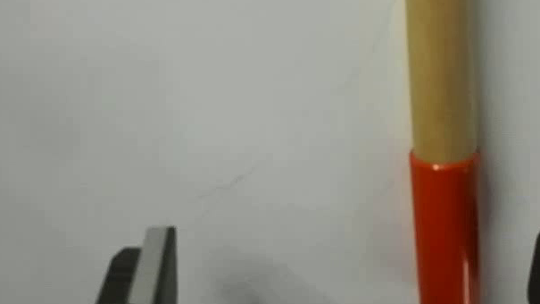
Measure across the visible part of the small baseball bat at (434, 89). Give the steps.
Real span ≈ 1.4 cm
Edge pixels: (408, 91), (475, 88)
Apparent span = sqrt((475 - 408)^2 + (91 - 88)^2) = 67 px
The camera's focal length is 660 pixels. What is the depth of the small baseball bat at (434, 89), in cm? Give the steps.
Depth = focal length * real span / apparent span = 660 * 1.4 / 67 = 13.8 cm
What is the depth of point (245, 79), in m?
0.155
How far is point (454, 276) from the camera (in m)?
0.161
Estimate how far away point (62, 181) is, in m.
0.175
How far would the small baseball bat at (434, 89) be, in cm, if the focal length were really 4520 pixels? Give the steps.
Depth = focal length * real span / apparent span = 4520 * 1.4 / 67 = 94.4 cm
